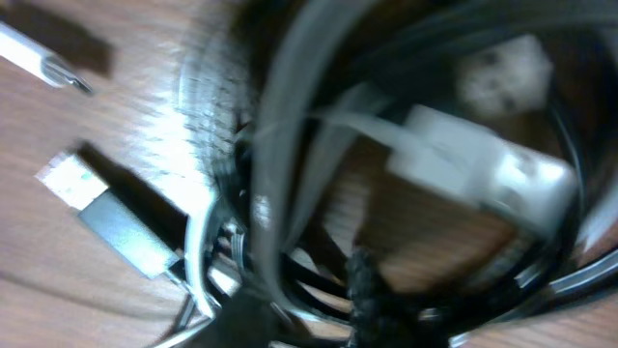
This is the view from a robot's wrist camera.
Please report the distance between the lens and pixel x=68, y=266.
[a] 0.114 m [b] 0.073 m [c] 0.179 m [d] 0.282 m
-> a
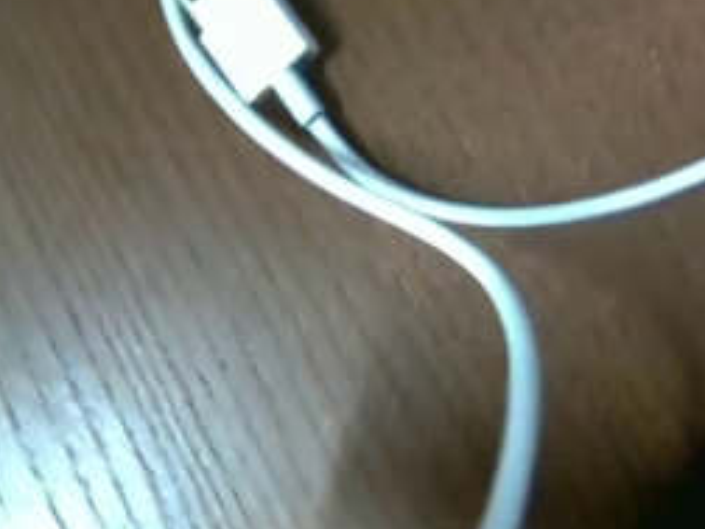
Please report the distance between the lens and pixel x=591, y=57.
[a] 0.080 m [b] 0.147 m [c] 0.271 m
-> b
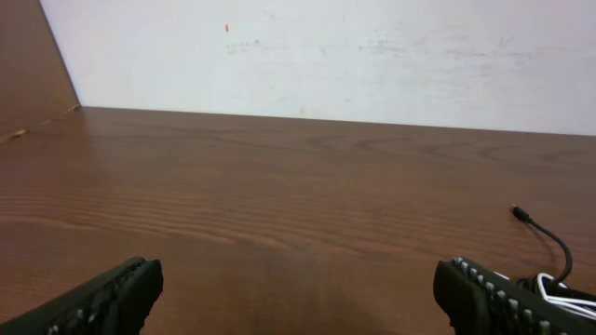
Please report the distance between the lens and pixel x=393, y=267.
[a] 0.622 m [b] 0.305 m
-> b
